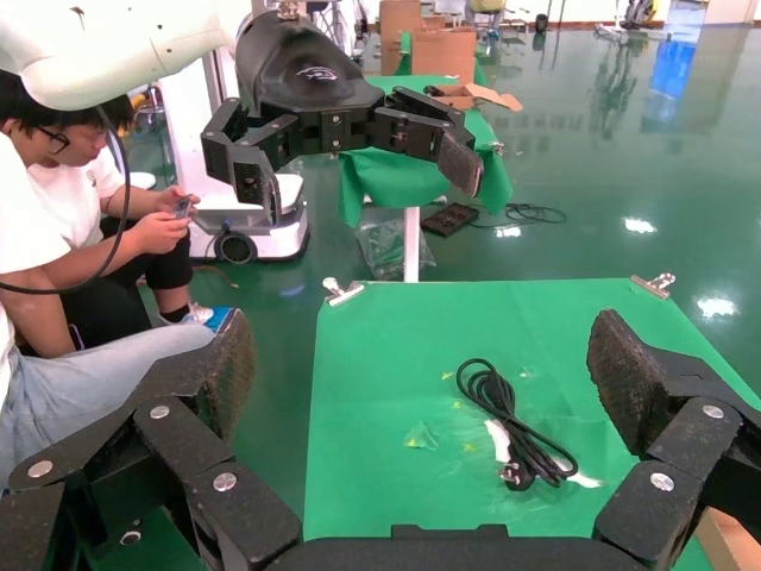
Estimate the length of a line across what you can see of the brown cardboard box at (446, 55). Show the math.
Physical size ~ 31.7 cm
Edges: (413, 54), (475, 56)
Size in the image = sqrt((475 - 413)**2 + (56 - 54)**2) = 62 px
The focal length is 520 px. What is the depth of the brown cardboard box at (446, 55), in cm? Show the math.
Distance from the camera = focal length * physical size / size in the image = 520 * 31.7 / 62 = 265.9 cm
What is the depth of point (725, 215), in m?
2.703
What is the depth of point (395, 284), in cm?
94.7
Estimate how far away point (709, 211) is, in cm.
275.3
